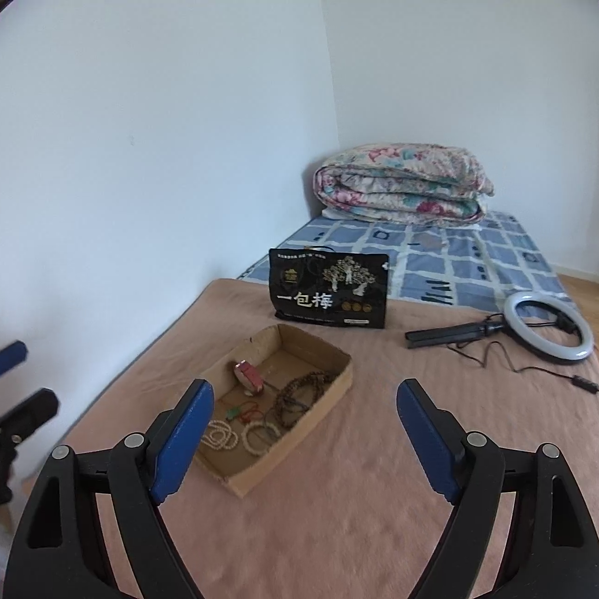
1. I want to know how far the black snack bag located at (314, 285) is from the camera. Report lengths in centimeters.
The black snack bag located at (314, 285) sits about 54.6 cm away.
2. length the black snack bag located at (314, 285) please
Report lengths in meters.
It's 0.230 m long.
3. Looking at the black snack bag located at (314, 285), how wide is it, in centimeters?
About 14.6 cm across.
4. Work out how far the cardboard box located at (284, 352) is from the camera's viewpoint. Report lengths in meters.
It's 0.511 m away.
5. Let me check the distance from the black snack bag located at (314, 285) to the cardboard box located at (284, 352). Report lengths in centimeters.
Roughly 14.0 cm.
